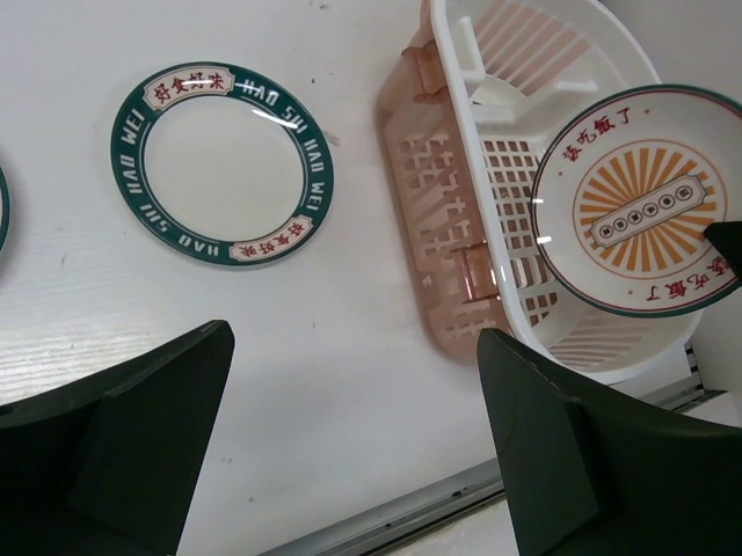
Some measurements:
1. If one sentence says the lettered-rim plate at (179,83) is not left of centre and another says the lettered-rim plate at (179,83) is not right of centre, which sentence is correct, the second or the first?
the second
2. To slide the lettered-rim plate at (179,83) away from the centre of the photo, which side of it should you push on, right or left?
right
